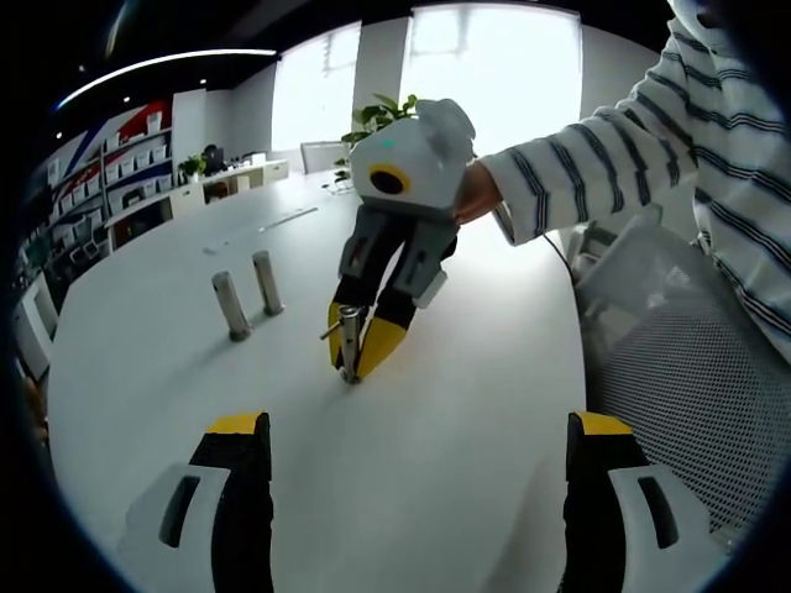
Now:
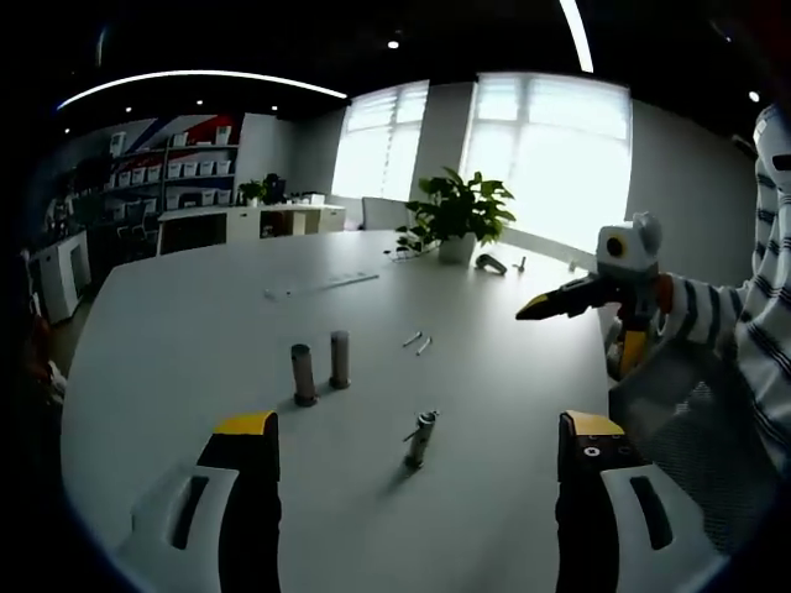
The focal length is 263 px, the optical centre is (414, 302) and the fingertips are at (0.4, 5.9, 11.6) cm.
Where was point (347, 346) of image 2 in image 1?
[271, 266]
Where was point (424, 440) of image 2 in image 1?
[351, 340]
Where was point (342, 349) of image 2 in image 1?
[265, 269]
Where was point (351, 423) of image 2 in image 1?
[283, 343]
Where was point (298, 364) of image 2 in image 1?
[223, 295]
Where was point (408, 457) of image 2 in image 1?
[336, 359]
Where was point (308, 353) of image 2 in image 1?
[229, 280]
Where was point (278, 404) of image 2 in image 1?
[215, 345]
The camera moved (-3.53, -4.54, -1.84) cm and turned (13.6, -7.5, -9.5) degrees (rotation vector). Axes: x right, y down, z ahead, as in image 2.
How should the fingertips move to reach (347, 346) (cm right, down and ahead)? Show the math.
Match in image 1: (271, 266)
Lens distortion: too large to triangulate
Depth by eye ≈ 26.6 cm
Right of the camera ≈ -6.9 cm
Down from the camera ≈ 4.6 cm
Offset = (right, down, depth) - fingertips = (-6.9, 4.6, 26.6) - (0.4, 5.9, 11.6) = (-7.3, -1.3, 15.0) cm
Is that point where the fingertips would close? no
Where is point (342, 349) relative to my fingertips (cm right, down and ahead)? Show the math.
Match in image 1: (265, 269)
Lens distortion: too large to triangulate
Depth by eye ≈ 26.1 cm
Right of the camera ≈ -7.4 cm
Down from the camera ≈ 4.8 cm
Offset = (right, down, depth) - fingertips = (-7.4, 4.8, 26.1) - (0.4, 5.9, 11.6) = (-7.8, -1.1, 14.5) cm
Is that point where the fingertips would close? no
